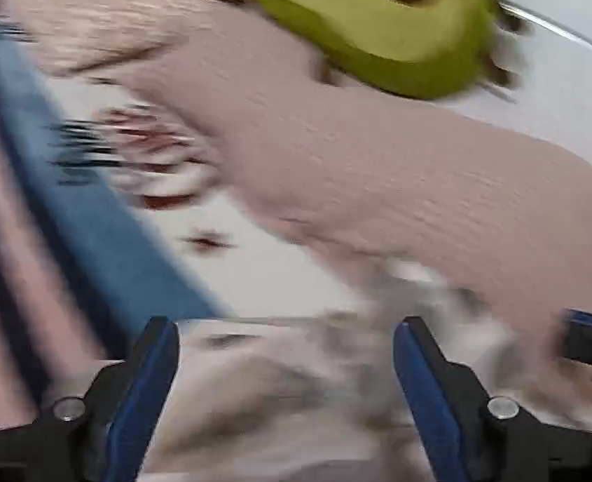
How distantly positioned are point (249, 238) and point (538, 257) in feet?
0.814

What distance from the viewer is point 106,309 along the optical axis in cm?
29.3

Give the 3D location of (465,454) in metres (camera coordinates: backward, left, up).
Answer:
(-0.071, -0.033, -0.041)

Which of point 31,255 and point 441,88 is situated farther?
point 441,88

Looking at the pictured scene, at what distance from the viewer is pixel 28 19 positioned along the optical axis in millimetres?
679

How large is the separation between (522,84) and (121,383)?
2.190ft

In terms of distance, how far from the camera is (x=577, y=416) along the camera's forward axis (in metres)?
0.275

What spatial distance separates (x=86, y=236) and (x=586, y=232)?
451mm

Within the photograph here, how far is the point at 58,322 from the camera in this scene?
27.2 cm

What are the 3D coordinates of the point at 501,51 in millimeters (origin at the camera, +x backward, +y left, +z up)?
(-547, -310, 278)

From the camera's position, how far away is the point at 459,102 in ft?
1.739

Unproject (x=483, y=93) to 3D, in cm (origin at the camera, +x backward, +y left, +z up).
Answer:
(-54.4, -26.7, 20.5)

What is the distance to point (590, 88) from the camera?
0.499 meters

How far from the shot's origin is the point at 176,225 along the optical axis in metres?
0.379

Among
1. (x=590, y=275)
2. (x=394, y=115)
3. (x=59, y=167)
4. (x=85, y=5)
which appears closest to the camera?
(x=590, y=275)

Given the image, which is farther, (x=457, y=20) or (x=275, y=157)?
(x=457, y=20)

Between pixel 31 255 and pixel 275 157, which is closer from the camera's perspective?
pixel 31 255

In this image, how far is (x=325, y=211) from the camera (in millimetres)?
376

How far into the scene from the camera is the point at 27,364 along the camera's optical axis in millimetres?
238

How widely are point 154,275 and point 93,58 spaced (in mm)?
467

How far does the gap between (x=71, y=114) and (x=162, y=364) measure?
505mm

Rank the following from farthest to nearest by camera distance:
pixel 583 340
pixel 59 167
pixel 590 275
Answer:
pixel 59 167
pixel 590 275
pixel 583 340

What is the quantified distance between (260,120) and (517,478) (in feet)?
1.383
